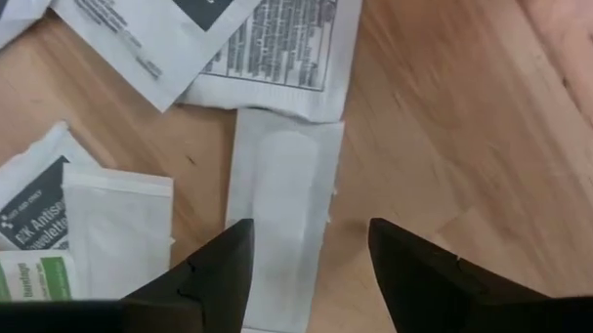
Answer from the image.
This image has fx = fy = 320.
Question: Pretend the robot grabs the plain white packet at (x=285, y=154) and brings it to the narrow white packet at (x=17, y=206). Does the gripper carry it left or right in the frame?
Answer: left

Question: Seen in the photo, is the narrow white packet at (x=17, y=206) positioned left or right of the white strip packet at (x=283, y=74)?
Answer: left

Question: Toward the white strip packet at (x=283, y=74), does the plain white packet at (x=285, y=154) need to move up or down in the image?
Answer: up

Question: With respect to the white strip packet at (x=283, y=74), does the narrow white packet at (x=17, y=206) appear down or up in the frame?
Answer: down

